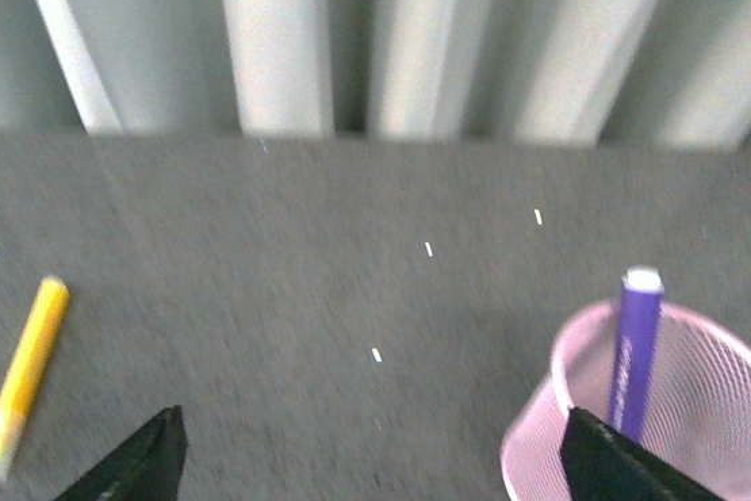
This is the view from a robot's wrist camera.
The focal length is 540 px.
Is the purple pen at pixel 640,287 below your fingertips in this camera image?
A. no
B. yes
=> A
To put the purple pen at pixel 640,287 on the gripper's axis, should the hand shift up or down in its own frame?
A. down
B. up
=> A
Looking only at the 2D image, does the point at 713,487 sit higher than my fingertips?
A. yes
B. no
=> B
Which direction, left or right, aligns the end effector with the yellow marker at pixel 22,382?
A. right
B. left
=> B
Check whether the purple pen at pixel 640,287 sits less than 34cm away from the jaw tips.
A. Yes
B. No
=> A
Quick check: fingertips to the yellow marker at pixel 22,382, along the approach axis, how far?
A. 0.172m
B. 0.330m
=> A
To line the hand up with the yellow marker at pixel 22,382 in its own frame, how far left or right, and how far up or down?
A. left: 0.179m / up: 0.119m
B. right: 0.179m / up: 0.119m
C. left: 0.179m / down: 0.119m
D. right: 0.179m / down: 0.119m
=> C
